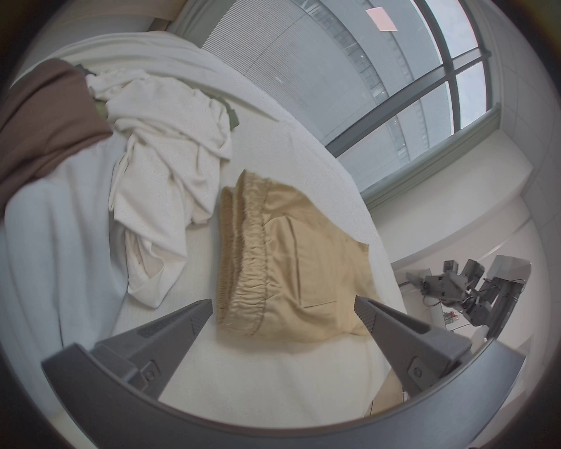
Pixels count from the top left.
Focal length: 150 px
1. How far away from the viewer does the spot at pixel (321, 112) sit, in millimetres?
1065 mm
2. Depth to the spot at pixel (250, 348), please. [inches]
4.8 in
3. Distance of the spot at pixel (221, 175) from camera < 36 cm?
yep
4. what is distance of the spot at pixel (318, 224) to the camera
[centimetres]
28.7 cm
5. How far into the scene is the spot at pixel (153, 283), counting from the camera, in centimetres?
9.0 cm
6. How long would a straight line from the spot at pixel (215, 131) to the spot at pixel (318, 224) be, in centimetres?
23.4 cm
